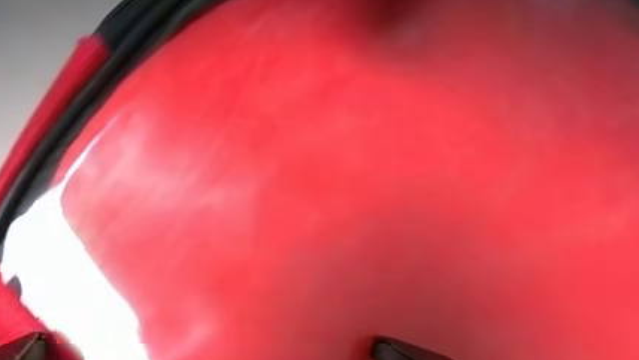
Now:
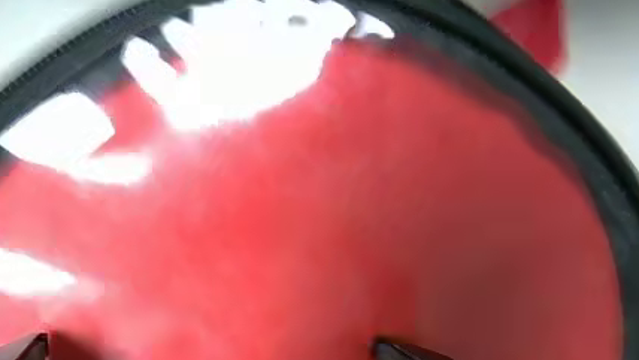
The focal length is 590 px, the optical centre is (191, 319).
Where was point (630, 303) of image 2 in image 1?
out of view
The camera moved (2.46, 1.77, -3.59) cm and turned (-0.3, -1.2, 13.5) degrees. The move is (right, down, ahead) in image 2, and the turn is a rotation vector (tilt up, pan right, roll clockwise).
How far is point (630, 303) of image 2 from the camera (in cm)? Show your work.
In image 1: out of view, so can't triangulate
Estimated depth ≈ 13.2 cm
